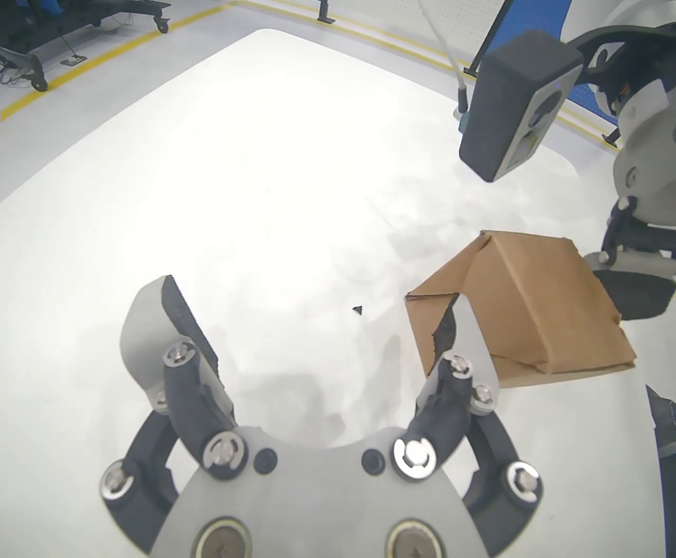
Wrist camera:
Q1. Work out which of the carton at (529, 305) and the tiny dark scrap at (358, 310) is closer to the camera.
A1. the carton

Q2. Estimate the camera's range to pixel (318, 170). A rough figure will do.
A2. roughly 26 cm

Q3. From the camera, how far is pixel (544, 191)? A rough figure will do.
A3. roughly 33 cm

